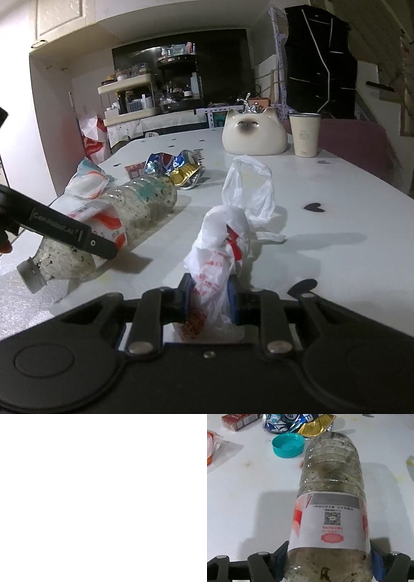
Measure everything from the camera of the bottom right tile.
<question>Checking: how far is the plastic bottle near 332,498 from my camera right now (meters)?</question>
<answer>~0.129 meters</answer>
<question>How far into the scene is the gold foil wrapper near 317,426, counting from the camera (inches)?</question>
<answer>~11.5 inches</answer>
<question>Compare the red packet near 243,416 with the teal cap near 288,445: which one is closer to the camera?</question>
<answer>the teal cap</answer>
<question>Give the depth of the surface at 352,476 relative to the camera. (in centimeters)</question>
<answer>~15.0 centimeters</answer>
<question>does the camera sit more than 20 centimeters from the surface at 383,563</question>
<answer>nope</answer>
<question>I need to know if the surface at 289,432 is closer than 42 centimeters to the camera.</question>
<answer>yep</answer>
